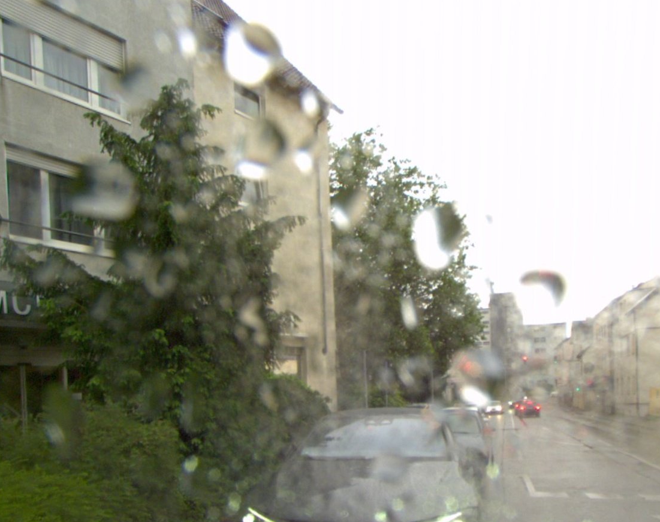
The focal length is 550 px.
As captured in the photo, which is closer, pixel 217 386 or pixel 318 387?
pixel 217 386

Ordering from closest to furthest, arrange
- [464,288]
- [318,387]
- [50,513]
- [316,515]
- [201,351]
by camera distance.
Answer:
[316,515], [50,513], [201,351], [318,387], [464,288]

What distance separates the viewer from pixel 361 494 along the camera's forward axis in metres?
3.99

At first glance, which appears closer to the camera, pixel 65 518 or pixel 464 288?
pixel 65 518

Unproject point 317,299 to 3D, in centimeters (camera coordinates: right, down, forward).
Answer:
(-38, 133, 1827)

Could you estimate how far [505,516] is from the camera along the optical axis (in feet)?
23.5

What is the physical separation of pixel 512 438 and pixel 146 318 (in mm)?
19398

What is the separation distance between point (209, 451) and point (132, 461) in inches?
56.3

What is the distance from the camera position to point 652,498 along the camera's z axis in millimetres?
8445

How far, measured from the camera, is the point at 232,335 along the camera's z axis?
23.8 ft

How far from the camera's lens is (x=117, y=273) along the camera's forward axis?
8630mm

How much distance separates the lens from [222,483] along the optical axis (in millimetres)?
6540

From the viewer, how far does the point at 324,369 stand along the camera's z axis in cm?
1788

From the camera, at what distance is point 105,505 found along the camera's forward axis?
4.69 metres

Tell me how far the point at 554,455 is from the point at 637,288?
36.4m

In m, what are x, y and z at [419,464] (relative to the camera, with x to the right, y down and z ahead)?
(0.88, 1.97, 5.03)

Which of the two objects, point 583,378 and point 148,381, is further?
point 583,378

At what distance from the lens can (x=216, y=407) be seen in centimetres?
692

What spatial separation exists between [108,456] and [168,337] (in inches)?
73.1

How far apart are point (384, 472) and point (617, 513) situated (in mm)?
4817

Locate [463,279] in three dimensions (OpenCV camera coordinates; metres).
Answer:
(8.25, 1.27, 34.13)

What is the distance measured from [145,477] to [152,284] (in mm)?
2327

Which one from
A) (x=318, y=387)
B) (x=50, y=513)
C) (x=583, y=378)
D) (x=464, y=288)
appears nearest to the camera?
(x=50, y=513)
